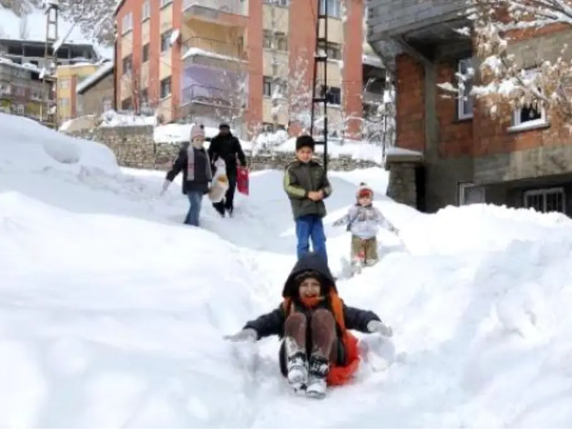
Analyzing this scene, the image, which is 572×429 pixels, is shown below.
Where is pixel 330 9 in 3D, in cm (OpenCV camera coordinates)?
(246, -1140, 4293)

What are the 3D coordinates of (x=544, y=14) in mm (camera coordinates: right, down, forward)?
(3755, -2903, 11167)

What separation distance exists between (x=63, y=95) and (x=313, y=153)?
58394mm

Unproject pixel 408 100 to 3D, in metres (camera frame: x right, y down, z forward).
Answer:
(3.47, -3.23, 21.75)

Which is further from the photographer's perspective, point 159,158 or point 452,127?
point 159,158

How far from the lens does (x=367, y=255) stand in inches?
373

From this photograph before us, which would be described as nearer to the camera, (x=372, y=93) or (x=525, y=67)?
(x=525, y=67)

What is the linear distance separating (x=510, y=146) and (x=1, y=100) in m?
48.0

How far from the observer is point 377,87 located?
47.1 m

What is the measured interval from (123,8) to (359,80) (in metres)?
14.8

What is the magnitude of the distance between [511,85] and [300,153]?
397 cm

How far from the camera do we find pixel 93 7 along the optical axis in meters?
70.7

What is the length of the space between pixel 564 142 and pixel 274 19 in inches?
998

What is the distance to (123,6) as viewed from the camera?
151ft

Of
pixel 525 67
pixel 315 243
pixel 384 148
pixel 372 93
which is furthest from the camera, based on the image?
pixel 372 93

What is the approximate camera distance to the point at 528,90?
11.1 meters

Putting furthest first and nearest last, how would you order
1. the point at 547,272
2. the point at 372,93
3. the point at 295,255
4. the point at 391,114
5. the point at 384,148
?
the point at 372,93 > the point at 391,114 > the point at 384,148 > the point at 295,255 > the point at 547,272

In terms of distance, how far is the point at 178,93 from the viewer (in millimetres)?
38049

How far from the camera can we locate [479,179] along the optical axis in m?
19.2

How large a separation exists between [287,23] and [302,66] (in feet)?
8.43

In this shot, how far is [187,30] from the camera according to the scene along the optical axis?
38.4 metres

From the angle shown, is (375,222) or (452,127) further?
(452,127)

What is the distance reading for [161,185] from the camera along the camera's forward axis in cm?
1756
